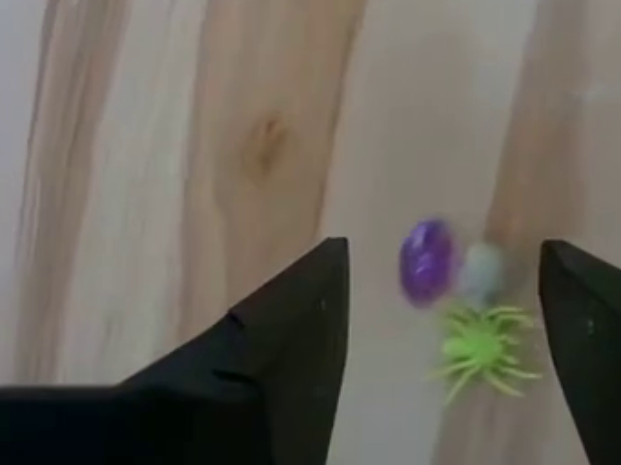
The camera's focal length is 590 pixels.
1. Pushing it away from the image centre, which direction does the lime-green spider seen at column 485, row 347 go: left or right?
right
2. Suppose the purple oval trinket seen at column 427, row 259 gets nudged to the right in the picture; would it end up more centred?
no
